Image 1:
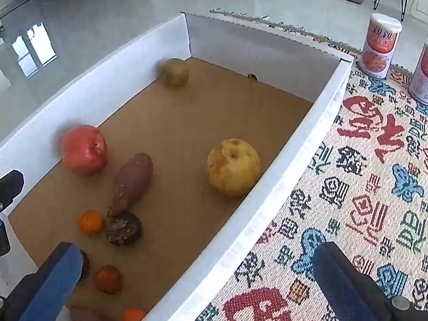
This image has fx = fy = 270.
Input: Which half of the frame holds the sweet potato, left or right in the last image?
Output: Left.
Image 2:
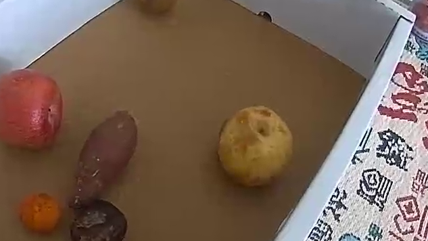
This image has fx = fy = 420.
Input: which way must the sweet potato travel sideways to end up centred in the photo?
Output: Right.
